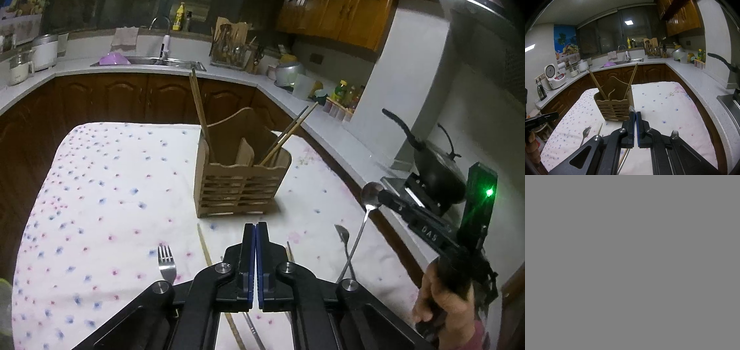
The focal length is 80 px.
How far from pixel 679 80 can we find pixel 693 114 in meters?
0.42

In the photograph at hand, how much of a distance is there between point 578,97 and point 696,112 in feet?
5.02

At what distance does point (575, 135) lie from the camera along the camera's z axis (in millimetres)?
282

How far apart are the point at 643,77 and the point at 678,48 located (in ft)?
2.51

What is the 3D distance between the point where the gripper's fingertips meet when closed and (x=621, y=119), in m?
0.24

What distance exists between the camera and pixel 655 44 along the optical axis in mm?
1383

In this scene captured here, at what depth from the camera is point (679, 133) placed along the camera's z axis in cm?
24.5

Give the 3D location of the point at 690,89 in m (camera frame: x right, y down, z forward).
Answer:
(0.370, -0.016, 0.447)

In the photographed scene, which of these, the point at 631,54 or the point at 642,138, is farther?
the point at 631,54

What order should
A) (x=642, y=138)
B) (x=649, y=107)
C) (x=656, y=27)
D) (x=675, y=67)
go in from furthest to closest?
(x=656, y=27) → (x=675, y=67) → (x=649, y=107) → (x=642, y=138)

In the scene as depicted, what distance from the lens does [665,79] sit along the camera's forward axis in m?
1.29

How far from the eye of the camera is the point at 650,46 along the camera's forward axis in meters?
1.40

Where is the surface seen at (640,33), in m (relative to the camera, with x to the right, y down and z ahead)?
(0.142, -1.357, 1.544)

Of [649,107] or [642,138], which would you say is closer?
[642,138]

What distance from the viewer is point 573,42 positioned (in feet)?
4.97

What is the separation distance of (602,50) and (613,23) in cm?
78.7

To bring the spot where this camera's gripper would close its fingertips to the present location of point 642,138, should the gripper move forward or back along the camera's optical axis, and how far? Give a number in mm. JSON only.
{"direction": "back", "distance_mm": 58}

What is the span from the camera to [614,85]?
13.30 inches

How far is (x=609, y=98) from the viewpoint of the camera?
0.30 meters

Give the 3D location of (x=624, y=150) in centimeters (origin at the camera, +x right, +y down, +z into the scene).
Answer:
(-3.4, 19.6, 22.8)

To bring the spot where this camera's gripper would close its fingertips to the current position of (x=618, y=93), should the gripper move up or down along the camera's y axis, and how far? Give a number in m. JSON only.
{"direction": "up", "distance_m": 0.032}

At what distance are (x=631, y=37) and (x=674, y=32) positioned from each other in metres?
0.99

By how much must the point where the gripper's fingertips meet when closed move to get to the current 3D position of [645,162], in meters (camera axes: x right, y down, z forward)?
(0.033, 0.176, 0.052)

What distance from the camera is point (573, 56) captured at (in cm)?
161.9

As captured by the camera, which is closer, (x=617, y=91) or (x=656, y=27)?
(x=617, y=91)

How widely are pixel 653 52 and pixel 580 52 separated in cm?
204.7

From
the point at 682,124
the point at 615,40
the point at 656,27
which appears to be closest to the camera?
the point at 682,124
